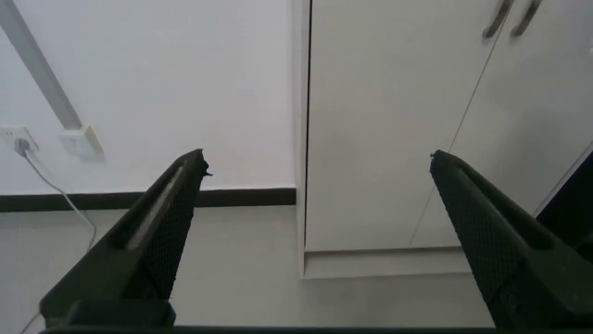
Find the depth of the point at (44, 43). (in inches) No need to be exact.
26 in
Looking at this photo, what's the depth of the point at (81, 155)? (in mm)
833 mm
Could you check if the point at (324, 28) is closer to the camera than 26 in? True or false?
true
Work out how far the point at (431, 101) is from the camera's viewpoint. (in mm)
474 mm
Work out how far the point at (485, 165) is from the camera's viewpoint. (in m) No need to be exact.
0.57 m
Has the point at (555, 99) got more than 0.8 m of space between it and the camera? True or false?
false
